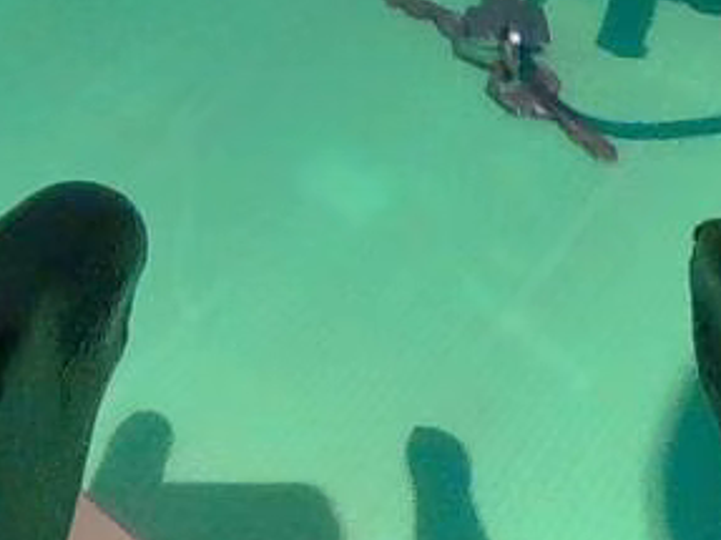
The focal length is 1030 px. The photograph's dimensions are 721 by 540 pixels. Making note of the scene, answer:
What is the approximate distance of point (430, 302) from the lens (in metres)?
0.255

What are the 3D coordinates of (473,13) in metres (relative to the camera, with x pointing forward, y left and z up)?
(0.308, -0.035, 0.078)

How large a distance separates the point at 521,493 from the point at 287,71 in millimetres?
139

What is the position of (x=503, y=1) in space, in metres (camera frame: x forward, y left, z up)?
(0.311, -0.044, 0.083)

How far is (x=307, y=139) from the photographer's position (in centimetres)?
28.3

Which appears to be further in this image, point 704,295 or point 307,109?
point 307,109

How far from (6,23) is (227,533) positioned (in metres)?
0.180

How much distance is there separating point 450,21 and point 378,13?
23 millimetres

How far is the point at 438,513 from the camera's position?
22.7 centimetres

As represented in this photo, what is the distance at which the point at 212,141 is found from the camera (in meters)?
0.283

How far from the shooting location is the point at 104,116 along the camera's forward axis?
289 millimetres

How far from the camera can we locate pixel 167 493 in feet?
0.757

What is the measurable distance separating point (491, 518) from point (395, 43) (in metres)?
0.145

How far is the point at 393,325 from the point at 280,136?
0.067 m

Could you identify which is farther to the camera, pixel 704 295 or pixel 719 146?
pixel 719 146

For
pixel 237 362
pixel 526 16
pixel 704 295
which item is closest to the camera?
pixel 704 295

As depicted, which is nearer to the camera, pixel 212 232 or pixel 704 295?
pixel 704 295

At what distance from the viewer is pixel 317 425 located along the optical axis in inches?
9.37

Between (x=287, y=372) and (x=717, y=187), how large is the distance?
4.89 inches

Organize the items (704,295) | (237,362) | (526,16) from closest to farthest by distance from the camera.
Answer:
(704,295) → (237,362) → (526,16)

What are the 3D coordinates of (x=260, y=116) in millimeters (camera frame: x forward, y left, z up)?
(288, 29, 44)

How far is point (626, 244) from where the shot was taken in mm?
263

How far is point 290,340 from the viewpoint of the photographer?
0.820 feet
